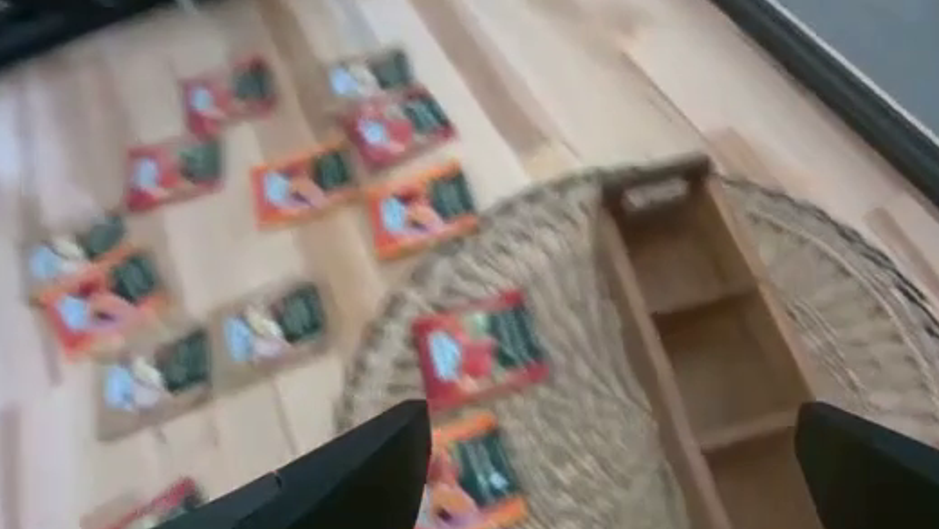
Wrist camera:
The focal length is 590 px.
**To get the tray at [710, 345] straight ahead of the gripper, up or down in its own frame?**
You'd move down.

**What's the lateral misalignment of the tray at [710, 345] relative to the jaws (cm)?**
For the tray at [710, 345]: 7.8 centimeters right.

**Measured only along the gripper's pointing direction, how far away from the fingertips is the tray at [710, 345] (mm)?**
Close to 221 millimeters.

